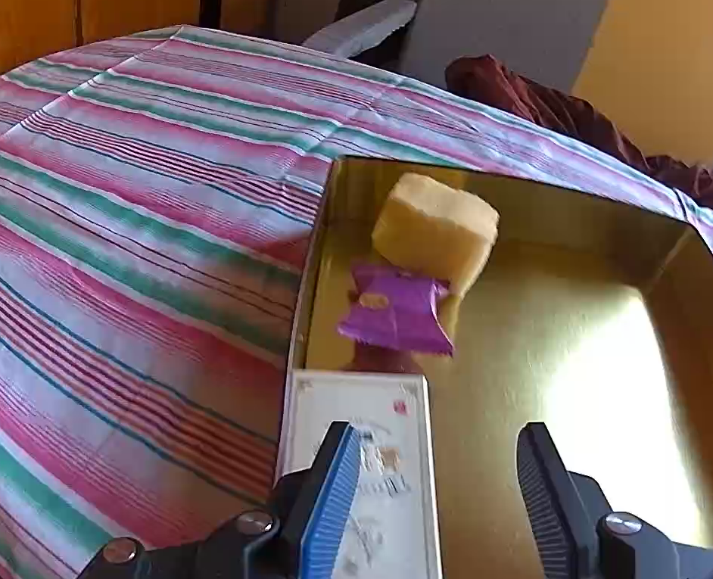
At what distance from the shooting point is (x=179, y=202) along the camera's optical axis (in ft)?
1.038

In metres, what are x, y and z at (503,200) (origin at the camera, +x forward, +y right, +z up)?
(0.299, 0.098, 0.061)

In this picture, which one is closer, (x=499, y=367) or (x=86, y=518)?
(x=86, y=518)

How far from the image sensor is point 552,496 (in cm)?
7.8

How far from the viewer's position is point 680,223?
287mm

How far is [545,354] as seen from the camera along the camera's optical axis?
0.834 feet

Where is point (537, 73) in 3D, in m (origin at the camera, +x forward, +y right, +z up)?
(0.848, 0.362, 0.462)

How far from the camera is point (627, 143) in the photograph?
51.0 cm

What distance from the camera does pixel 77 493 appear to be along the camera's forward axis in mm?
175

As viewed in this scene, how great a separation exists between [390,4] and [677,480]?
94.4 centimetres

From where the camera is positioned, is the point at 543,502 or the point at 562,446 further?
the point at 562,446

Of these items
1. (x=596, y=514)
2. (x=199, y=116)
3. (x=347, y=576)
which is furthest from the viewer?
(x=199, y=116)

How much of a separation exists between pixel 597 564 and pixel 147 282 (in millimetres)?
269

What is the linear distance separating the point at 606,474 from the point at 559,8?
918mm

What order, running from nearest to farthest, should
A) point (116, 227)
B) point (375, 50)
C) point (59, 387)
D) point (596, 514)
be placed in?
point (596, 514)
point (59, 387)
point (116, 227)
point (375, 50)

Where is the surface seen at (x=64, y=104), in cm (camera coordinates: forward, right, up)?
(41.2, -33.3, 20.3)

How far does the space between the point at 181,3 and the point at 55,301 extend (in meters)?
0.903

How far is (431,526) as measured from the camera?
135mm

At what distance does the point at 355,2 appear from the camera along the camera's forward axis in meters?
0.969

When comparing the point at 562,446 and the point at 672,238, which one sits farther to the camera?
the point at 672,238

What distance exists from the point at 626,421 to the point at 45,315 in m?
0.351

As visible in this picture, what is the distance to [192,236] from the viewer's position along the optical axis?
0.295m

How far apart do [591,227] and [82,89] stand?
0.547 metres
